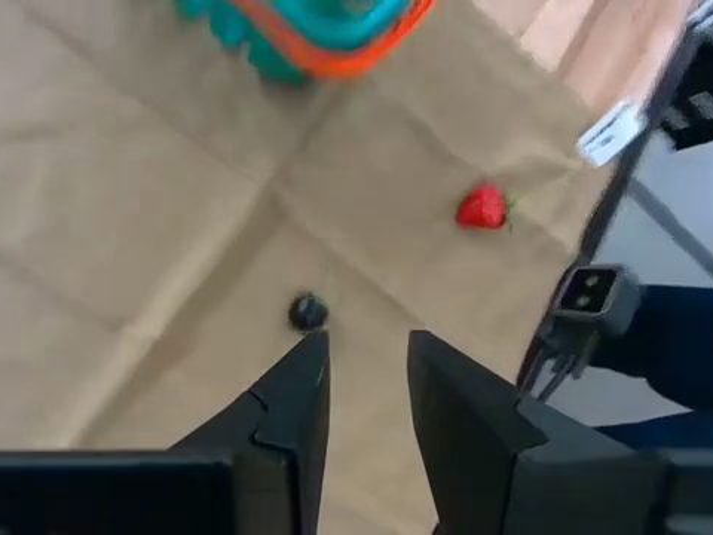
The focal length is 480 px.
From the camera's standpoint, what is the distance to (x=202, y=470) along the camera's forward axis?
34 mm

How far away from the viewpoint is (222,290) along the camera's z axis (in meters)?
0.29

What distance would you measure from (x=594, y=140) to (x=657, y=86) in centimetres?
11.0

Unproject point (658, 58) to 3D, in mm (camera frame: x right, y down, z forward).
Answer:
(278, -192, 456)

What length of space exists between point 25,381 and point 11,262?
0.207 ft

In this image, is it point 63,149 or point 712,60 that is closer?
point 63,149

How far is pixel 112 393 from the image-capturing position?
0.26 m

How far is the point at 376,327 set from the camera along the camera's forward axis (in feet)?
1.06

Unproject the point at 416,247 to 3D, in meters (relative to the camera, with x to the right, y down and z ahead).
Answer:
(0.042, -0.014, 0.341)

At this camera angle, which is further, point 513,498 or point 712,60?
point 712,60

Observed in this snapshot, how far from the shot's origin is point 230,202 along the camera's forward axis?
0.29 m

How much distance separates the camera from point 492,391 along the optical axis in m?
0.08

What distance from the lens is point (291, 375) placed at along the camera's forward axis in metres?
0.08

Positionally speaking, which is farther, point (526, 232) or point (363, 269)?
point (526, 232)

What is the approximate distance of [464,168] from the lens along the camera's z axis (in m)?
0.36

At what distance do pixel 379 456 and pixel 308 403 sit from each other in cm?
27.1

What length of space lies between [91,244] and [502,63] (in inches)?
12.76

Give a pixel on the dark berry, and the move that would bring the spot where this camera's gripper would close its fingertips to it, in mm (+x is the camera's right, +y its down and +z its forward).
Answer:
(306,311), offset (-35, 7, 185)
